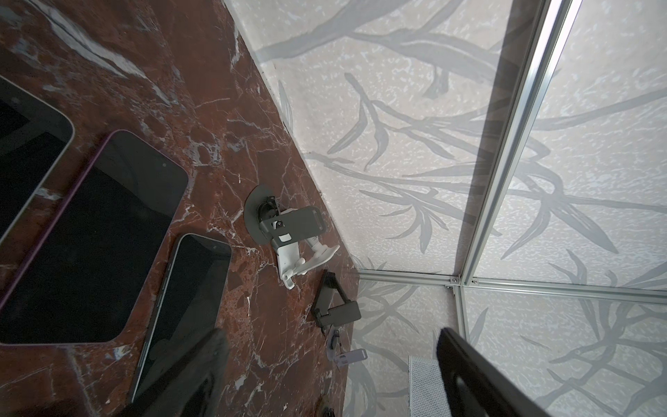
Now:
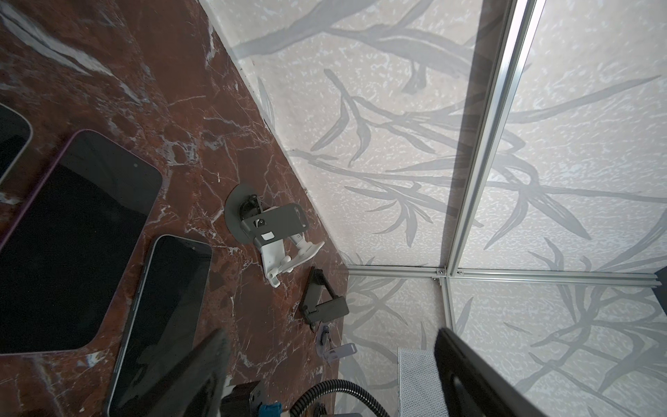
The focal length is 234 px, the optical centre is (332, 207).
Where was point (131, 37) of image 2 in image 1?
[164, 41]
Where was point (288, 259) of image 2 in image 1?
[302, 261]
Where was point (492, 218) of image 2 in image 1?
[511, 227]
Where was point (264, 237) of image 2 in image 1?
[281, 238]
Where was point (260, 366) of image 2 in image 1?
[272, 368]
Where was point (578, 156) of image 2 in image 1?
[608, 165]
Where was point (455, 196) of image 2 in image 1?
[474, 203]
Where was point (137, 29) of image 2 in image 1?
[169, 33]
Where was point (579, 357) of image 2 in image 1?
[603, 377]
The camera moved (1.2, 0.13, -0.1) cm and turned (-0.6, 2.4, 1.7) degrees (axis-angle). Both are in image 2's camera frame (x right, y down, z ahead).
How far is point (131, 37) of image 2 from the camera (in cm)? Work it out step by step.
Same point in image 1: (164, 41)
Lens distortion: small, but non-square pixels can throw off triangulation
Estimated depth: about 22.4 cm
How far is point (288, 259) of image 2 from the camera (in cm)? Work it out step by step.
Same point in image 1: (302, 261)
Lens distortion: small
With the camera's turn undone = (302, 261) rotated by (0.6, -2.4, -1.7) degrees = (294, 260)
Disparity in x = 294 - 288 = 6 px, too small to triangulate
Estimated depth: about 44.7 cm
